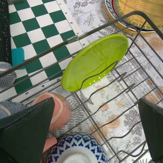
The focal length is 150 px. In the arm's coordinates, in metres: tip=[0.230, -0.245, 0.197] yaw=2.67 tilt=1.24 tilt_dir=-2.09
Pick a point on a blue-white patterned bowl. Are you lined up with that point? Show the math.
Blue-white patterned bowl: at (76, 149)
Going straight down, the gripper lands at: (84, 119)
Error right in the image ≈ -0.015 m
Error up in the image ≈ -0.052 m
Image right, in the arm's axes = (cos(yaw), sin(yaw)) = (cos(2.67), sin(2.67)) = (-0.891, 0.454)
Image up, in the arm's axes = (-sin(yaw), cos(yaw)) = (-0.454, -0.891)
Move = error right * image right + error up * image up = -0.015 * (-0.891, 0.454) + (-0.052) * (-0.454, -0.891) = (0.037, 0.040) m
New position = tip + move = (0.230, -0.245) + (0.037, 0.040) = (0.267, -0.205) m
Distance to move = sqrt(0.037^2 + 0.040^2) = 0.054 m
Lined up (within 0.02 m)? 0.054 >= 0.02, so no
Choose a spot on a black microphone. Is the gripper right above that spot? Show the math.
Black microphone: at (0, 37)
Going straight down, the gripper lands at: (84, 119)
Error right in the image ≈ -0.195 m
Error up in the image ≈ 0.170 m
Image right, in the arm's axes = (cos(yaw), sin(yaw)) = (cos(2.67), sin(2.67)) = (-0.891, 0.454)
Image up, in the arm's axes = (-sin(yaw), cos(yaw)) = (-0.454, -0.891)
Move = error right * image right + error up * image up = -0.195 * (-0.891, 0.454) + 0.170 * (-0.454, -0.891) = (0.097, -0.240) m
New position = tip + move = (0.230, -0.245) + (0.097, -0.240) = (0.327, -0.485) m
Distance to move = sqrt(0.097^2 + (-0.240)^2) = 0.259 m
Lined up (within 0.02 m)? 0.259 >= 0.02, so no
